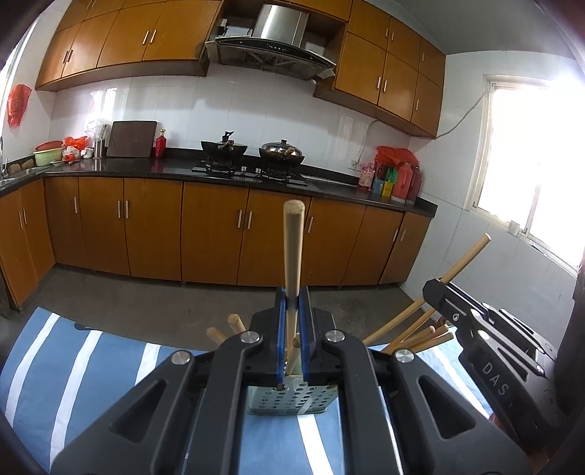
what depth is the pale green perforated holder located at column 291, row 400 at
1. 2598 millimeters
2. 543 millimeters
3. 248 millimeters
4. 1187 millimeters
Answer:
3
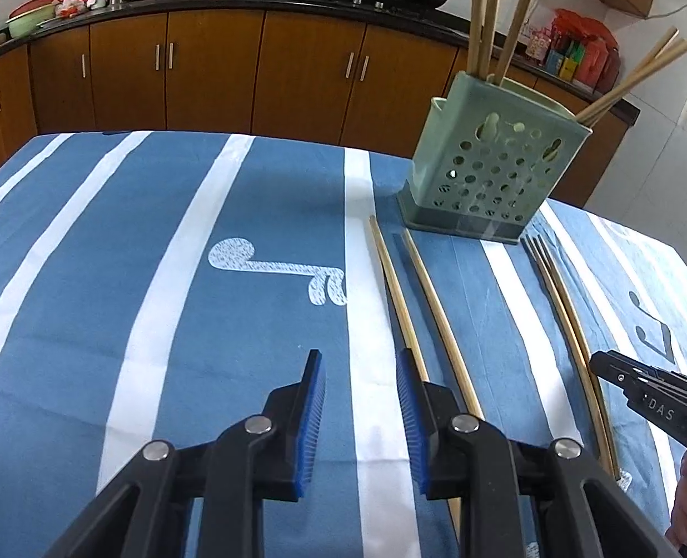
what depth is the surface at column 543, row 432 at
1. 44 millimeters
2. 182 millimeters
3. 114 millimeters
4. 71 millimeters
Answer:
2
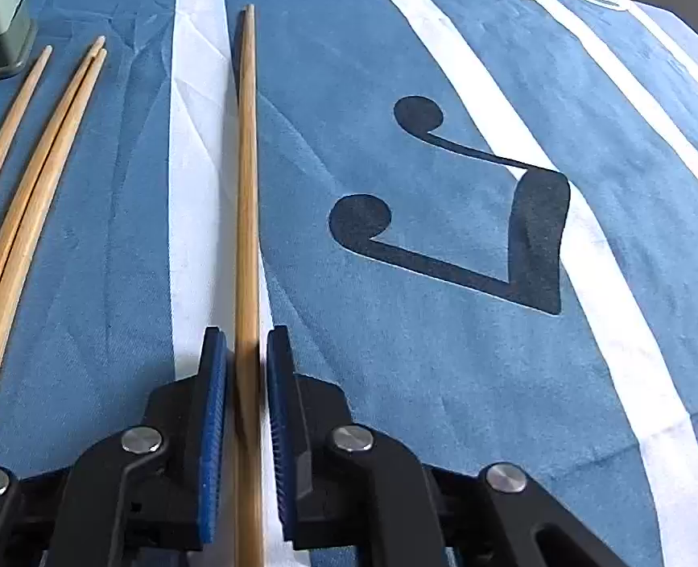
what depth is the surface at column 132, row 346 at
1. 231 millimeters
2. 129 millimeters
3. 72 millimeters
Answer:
2
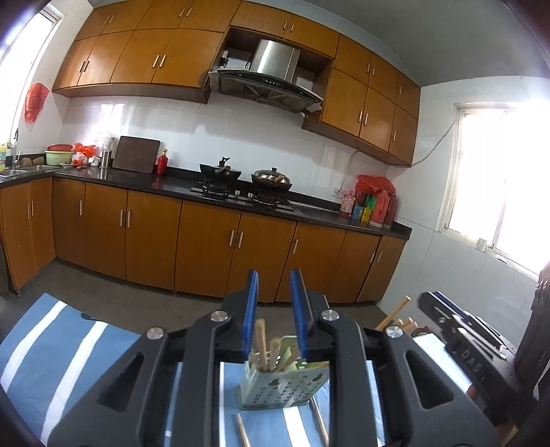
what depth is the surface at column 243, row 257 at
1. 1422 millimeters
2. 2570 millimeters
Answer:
1
